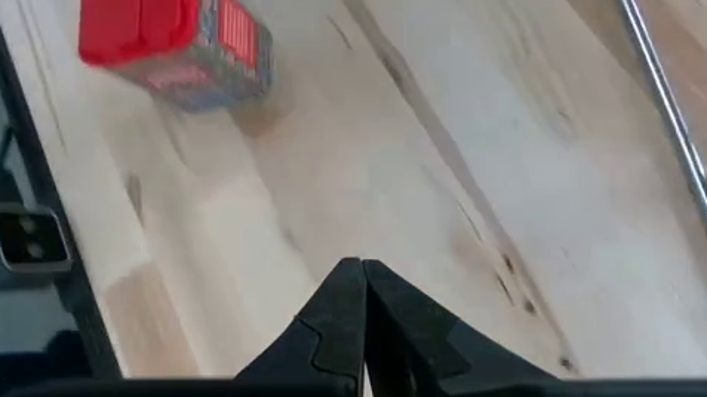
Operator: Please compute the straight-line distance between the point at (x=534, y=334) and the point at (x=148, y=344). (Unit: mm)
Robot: 216 mm.
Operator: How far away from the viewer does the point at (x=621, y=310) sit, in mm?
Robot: 214 mm.
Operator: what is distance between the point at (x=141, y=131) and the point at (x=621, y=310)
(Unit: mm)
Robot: 285 mm.
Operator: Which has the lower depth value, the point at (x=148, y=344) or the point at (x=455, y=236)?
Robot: The point at (x=455, y=236).
